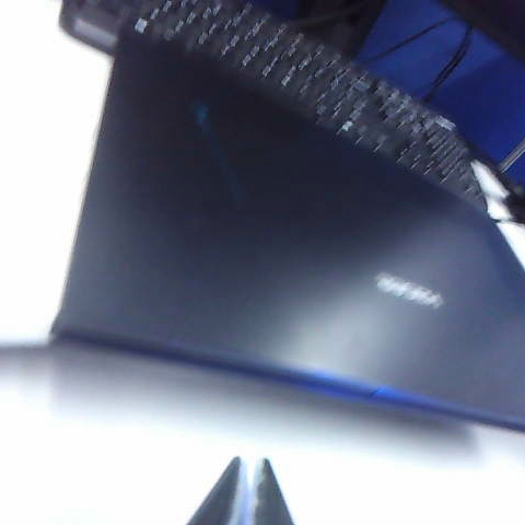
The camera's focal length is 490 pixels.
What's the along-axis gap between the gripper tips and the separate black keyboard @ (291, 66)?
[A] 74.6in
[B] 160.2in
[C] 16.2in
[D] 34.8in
[C] 16.2in
